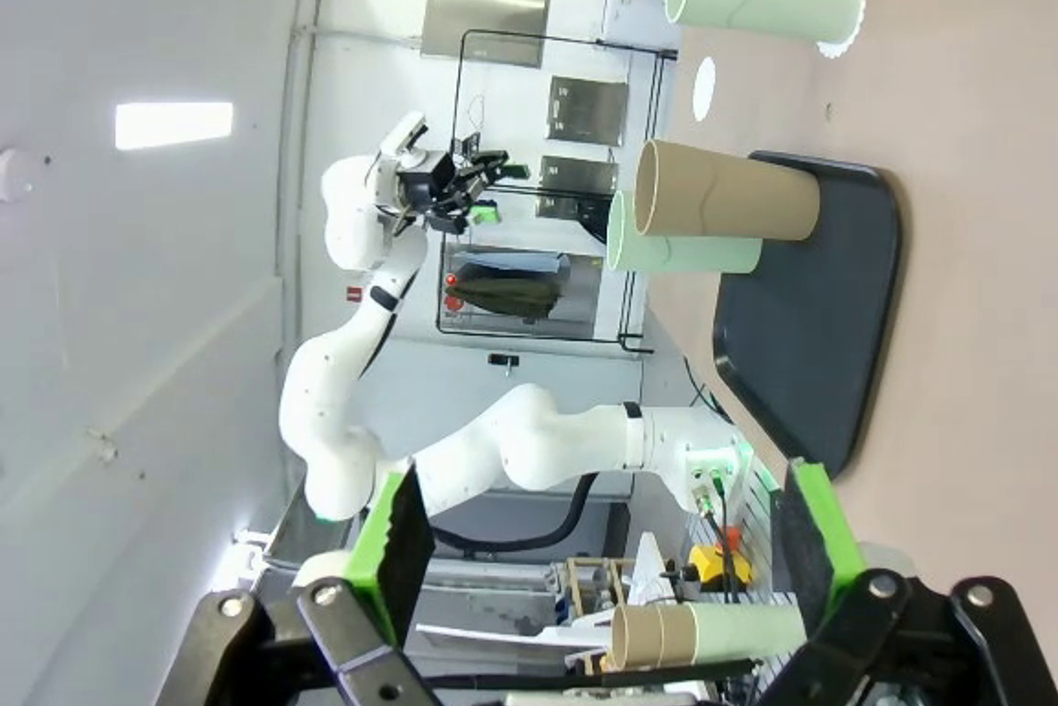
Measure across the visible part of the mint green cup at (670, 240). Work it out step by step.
Physical span ≈ 16.8 cm
Opposite edges: (608, 228), (757, 258)
Span in pixels = √((757 - 608)² + (258 - 228)²) = 152 px
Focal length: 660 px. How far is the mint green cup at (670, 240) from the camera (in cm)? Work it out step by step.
Distance from the camera = focal length · physical span / span in pixels = 660 · 16.8 / 152 = 72.9 cm
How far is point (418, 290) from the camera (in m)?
4.34
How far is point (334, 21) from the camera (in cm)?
388.0
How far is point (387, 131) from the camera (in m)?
4.11
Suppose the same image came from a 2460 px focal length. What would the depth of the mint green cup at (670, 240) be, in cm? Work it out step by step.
Distance from the camera = focal length · physical span / span in pixels = 2460 · 16.8 / 152 = 271.9 cm
